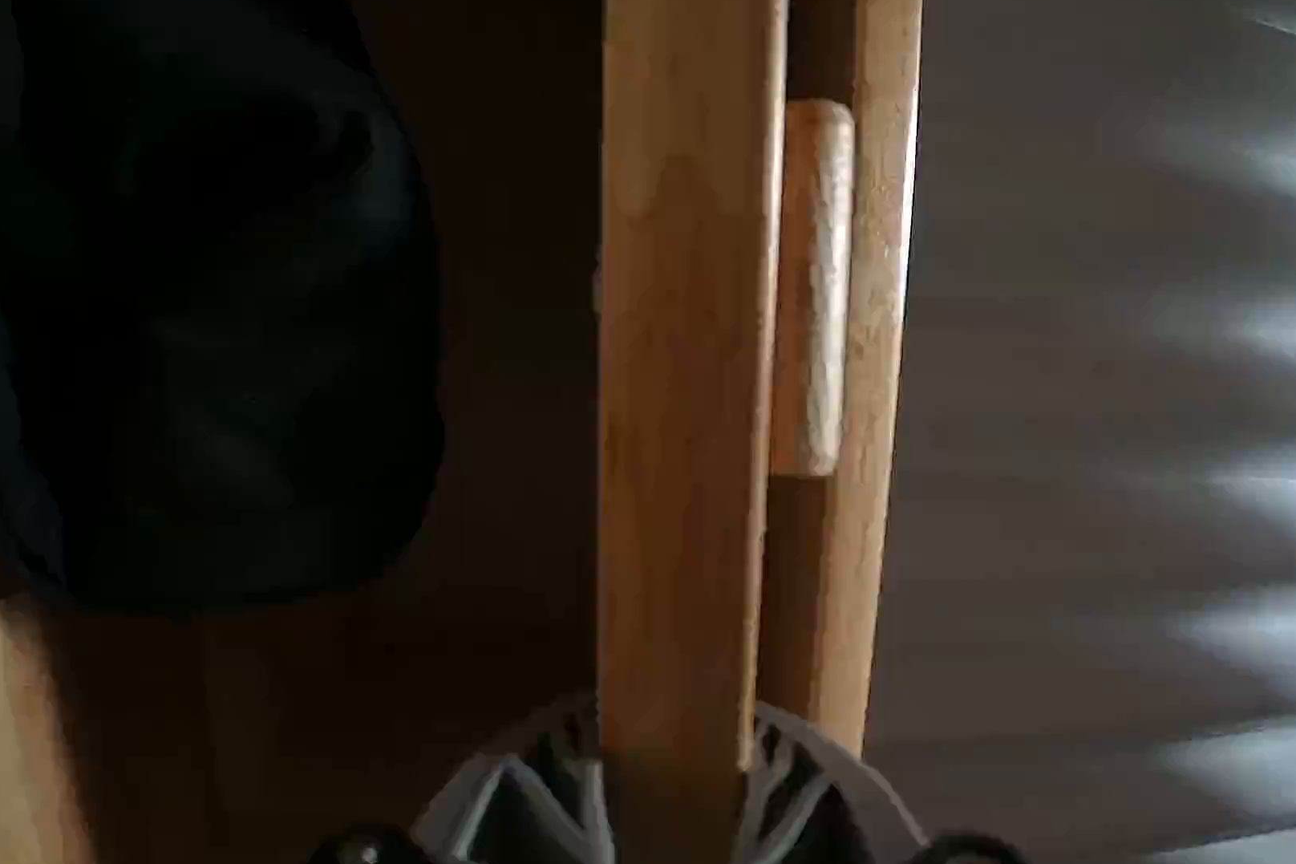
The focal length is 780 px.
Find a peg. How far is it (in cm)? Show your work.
Position in the image: (812, 285)
Edge pixels: (803, 479), (822, 99)
Size in the image = √((822 - 803)² + (479 - 99)²) = 380 px
Actual size ≈ 6.0 cm
Depth = focal length · actual size / size in the image = 780 · 6.0 / 380 = 12.3 cm
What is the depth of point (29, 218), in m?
0.132
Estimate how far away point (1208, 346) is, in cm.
109.4
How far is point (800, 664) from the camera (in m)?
0.167
